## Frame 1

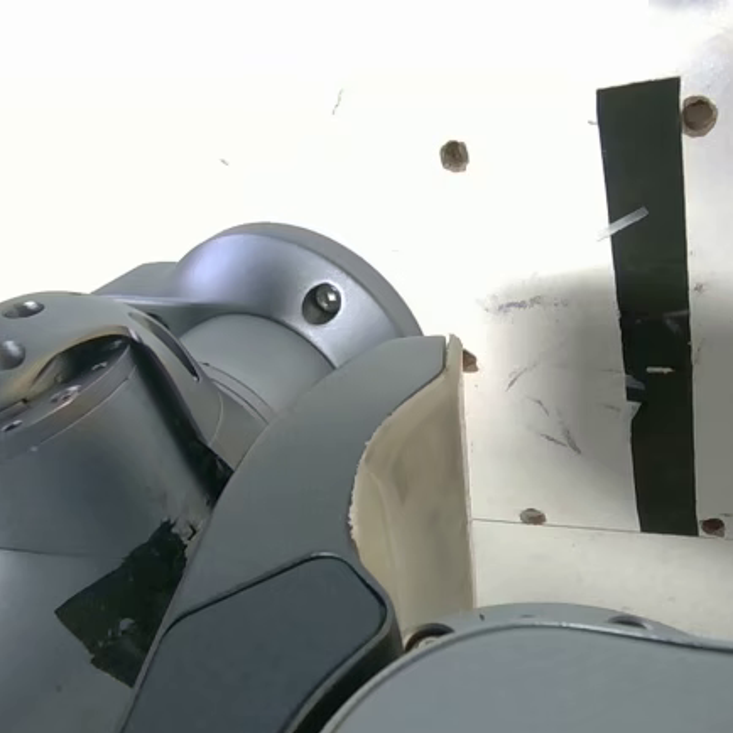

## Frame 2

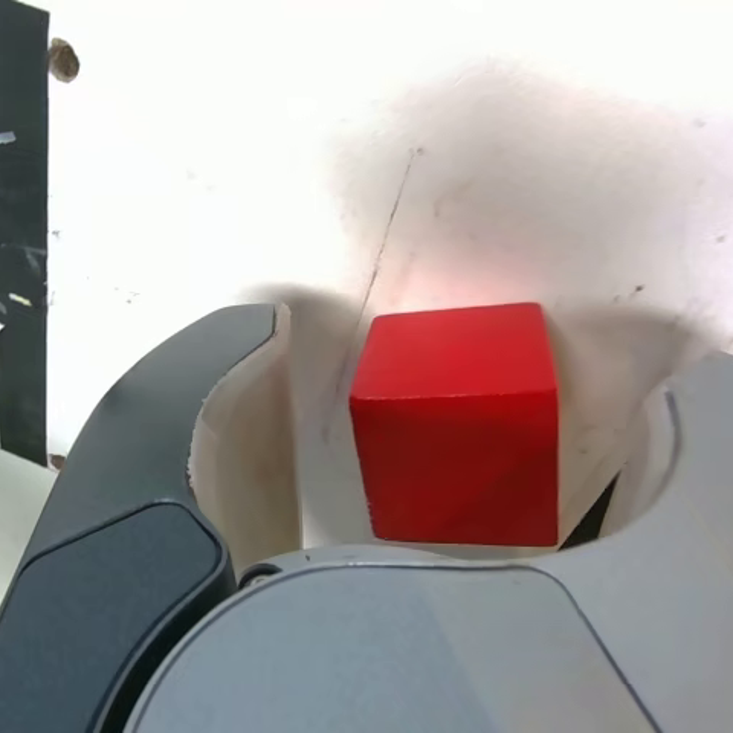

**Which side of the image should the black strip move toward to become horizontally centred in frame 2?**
Right.

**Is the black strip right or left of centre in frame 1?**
Right.

